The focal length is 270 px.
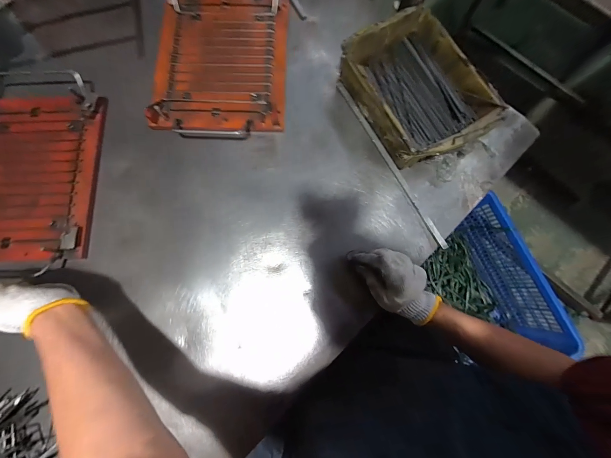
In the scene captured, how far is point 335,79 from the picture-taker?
513 millimetres

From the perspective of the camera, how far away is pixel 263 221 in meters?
0.459

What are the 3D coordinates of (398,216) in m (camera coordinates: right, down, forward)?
(0.165, -0.022, 0.469)

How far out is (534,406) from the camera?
0.215 metres

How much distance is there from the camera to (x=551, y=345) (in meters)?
0.896

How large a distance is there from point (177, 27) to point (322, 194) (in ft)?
1.429

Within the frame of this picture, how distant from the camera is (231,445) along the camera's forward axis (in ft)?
1.337

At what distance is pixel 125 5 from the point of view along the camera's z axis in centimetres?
54.1

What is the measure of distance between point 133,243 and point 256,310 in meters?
0.240

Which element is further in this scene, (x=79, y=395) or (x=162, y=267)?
(x=162, y=267)

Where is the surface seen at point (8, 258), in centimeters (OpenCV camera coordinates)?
(-49.1, 4.8, 43.8)

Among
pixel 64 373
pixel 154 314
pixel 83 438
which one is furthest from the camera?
pixel 154 314

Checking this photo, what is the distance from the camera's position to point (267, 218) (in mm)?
460

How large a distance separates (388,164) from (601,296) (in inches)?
52.56

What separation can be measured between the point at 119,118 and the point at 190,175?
0.572 feet

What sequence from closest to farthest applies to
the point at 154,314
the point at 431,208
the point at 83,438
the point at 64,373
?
the point at 83,438 < the point at 64,373 < the point at 154,314 < the point at 431,208

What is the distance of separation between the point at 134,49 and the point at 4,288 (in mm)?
469

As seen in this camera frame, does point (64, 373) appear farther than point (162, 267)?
No

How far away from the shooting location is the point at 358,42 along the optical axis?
454mm

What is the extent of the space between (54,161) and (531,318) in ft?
4.487

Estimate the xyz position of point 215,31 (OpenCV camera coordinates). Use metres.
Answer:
(-0.174, -0.382, 0.515)

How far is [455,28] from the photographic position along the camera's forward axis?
1.243m
